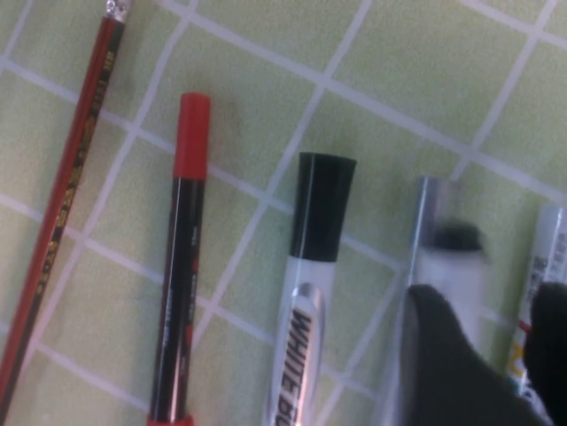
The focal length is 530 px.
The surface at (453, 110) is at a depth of 6.4 in.
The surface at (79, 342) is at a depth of 7.1 in.
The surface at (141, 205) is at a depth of 6.9 in.
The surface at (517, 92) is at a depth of 6.3 in.
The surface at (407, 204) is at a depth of 6.5 in.
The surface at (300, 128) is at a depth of 6.6 in.
